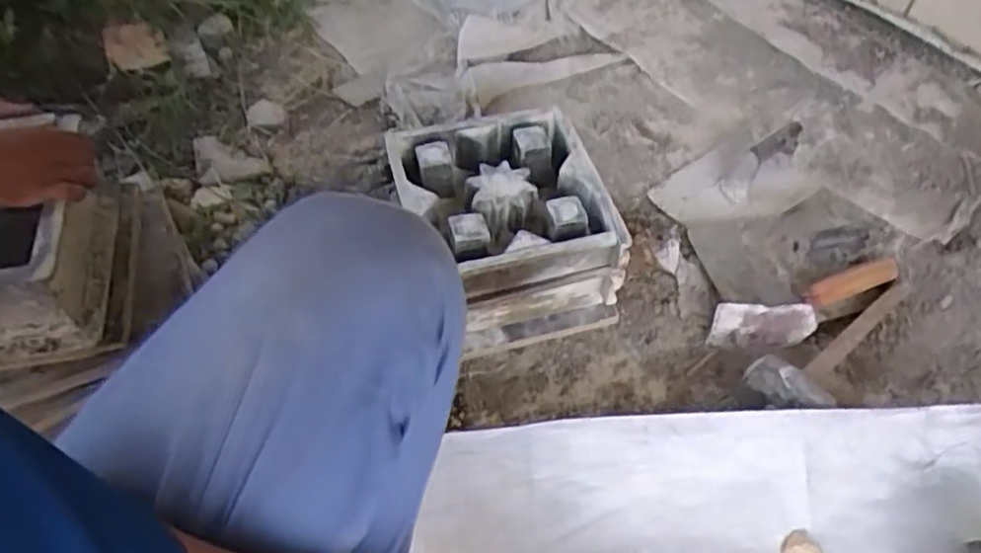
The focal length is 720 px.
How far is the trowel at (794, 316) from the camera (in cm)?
85.9
